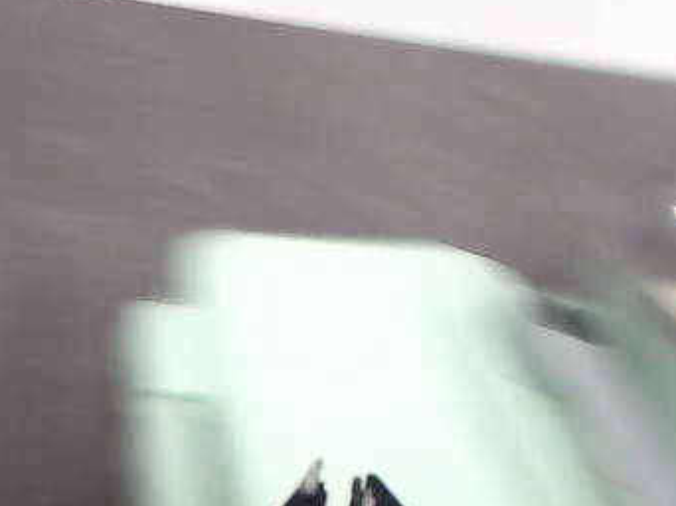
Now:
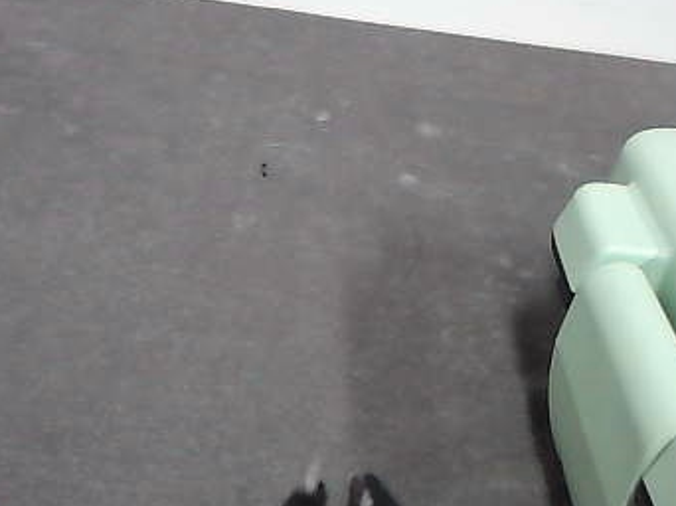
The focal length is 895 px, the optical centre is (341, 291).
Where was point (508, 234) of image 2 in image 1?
[131, 270]
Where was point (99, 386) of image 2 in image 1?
out of view
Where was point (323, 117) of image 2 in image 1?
out of view
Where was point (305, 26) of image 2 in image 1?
out of view
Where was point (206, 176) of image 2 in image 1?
out of view
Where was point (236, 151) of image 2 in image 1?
out of view
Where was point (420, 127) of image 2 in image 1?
[60, 137]
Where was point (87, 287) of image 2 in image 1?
out of view
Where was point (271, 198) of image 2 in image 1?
out of view
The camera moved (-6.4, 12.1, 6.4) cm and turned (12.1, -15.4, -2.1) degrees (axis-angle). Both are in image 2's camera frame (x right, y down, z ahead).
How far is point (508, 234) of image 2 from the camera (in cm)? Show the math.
In image 1: (131, 270)
Lens distortion: small
Without the rotation = (131, 270) rotated by (-12.1, 15.4, 2.1) degrees = (372, 457)
Shift in y = 457 - 234 = 223 px
Pixels from centre = 457 - 291 = 166 px
Depth = (focal length × move down - pixels from centre × move ahead) / shift = (895 × 12.1 - 166 × 6.4) / 223 = (10829.5 - 1062.4) / 223 = 9767.1 / 223 = 43.8 cm
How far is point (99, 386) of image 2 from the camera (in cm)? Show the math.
In image 1: out of view, so can't triangulate
Depth by eye ≈ 30.6 cm
